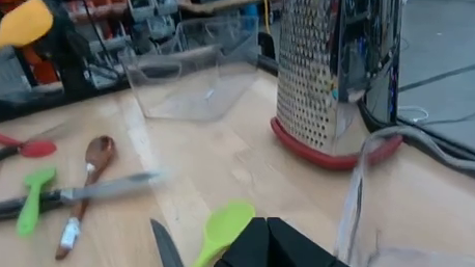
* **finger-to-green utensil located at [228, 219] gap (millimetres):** 217
